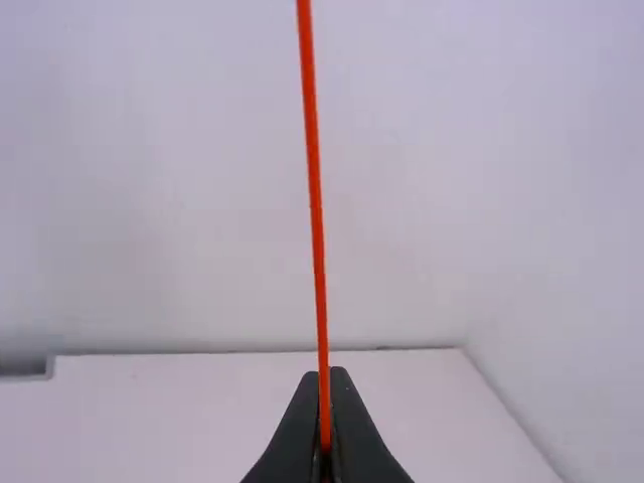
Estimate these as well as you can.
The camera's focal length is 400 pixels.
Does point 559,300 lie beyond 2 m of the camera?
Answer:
No.
